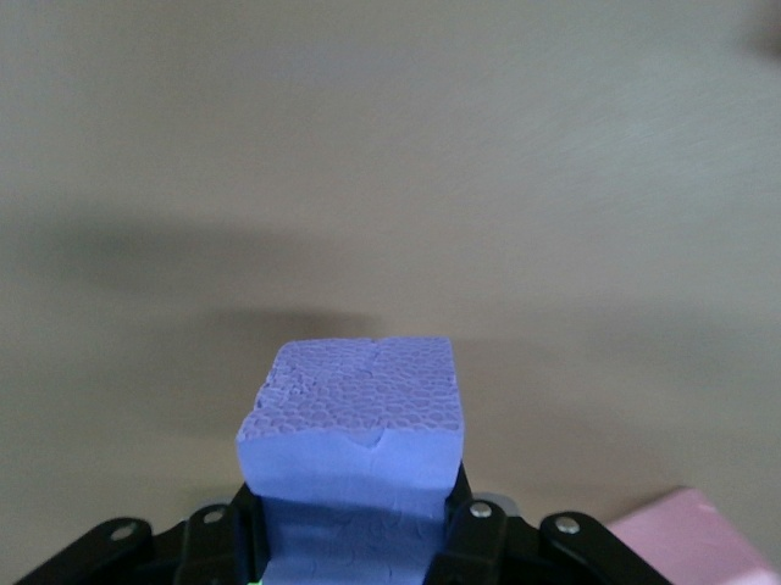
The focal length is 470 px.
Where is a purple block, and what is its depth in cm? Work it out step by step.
Position in the image: (350, 438)
Edge pixels: (239, 461), (459, 461)
Size in pixels = 459 - 239 = 220 px
Actual size: about 5.6 cm
Depth = focal length * actual size / size in pixels = 470 * 5.6 / 220 = 12.0 cm
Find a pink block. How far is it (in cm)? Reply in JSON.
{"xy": [679, 533], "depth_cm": 25.8}
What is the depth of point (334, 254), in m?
0.241
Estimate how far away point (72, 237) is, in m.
0.241
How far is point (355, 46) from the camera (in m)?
0.219
